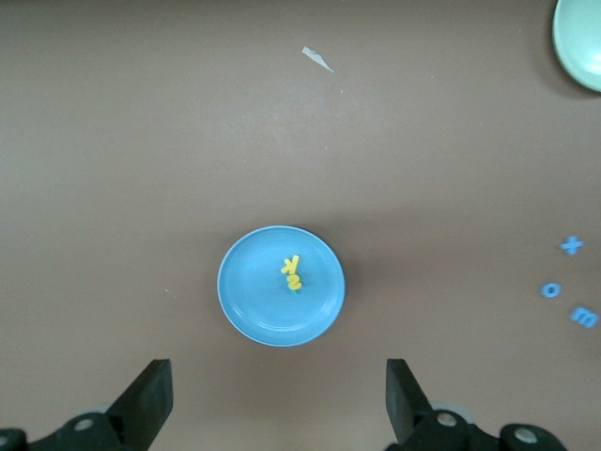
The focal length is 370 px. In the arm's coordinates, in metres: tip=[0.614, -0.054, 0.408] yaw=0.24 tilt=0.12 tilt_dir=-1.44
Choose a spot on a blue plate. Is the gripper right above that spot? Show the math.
Blue plate: at (274, 315)
Going straight down, the gripper lands at: (300, 213)
Error right in the image: about -0.045 m
Error up in the image: about -0.164 m
Image right, in the arm's axes = (cos(yaw), sin(yaw)) = (cos(0.24), sin(0.24)) = (0.971, 0.238)
Image up, in the arm's axes = (-sin(yaw), cos(yaw)) = (-0.238, 0.971)
Move = error right * image right + error up * image up = -0.045 * (0.971, 0.238) + (-0.164) * (-0.238, 0.971) = (-0.005, -0.170) m
Goal = tip + move = (0.614, -0.054) + (-0.005, -0.170) = (0.609, -0.224) m
Distance to move = sqrt((-0.005)^2 + (-0.170)^2) = 0.170 m
Lined up (within 0.02 m)? 0.170 >= 0.02, so no
